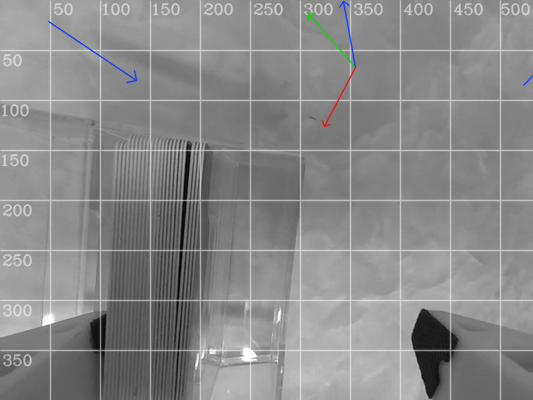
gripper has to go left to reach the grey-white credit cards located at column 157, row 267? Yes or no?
Yes.

